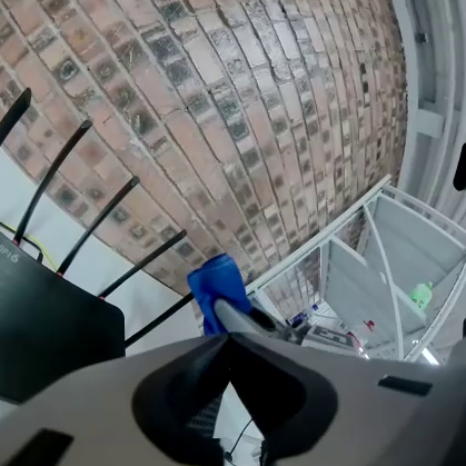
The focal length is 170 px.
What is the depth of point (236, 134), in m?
0.39
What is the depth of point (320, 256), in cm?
92.0
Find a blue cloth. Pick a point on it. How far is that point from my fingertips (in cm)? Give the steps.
Where the fingertips would meet: at (240, 323), depth: about 11.0 cm
Blue cloth: at (219, 279), depth: about 23.0 cm
Ahead = object depth - fingertip depth = 23.0 - 11.0 = 12.0 cm
Right of the fingertips: about -2.2 cm
Down from the fingertips: about -0.8 cm
Distance = sqrt(ahead^2 + right^2 + down^2) = sqrt(12.0^2 + (-2.2)^2 + (-0.8)^2) = 12.2 cm
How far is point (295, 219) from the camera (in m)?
0.67
